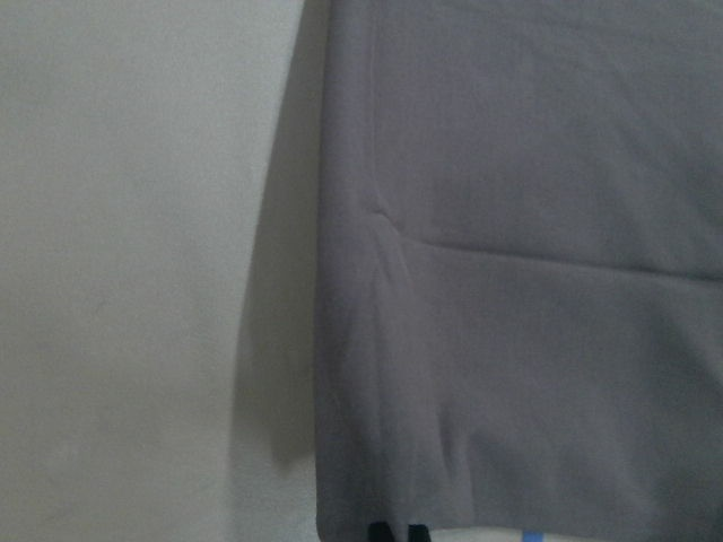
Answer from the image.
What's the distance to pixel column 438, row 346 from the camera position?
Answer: About 212 millimetres.
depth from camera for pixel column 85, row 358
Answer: About 170 millimetres.
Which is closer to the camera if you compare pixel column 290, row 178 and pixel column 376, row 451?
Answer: Pixel column 376, row 451.
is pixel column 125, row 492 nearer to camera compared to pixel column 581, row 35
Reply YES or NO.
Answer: YES.
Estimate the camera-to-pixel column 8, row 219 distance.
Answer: About 168 millimetres.
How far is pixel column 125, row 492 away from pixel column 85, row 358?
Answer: About 45 millimetres.
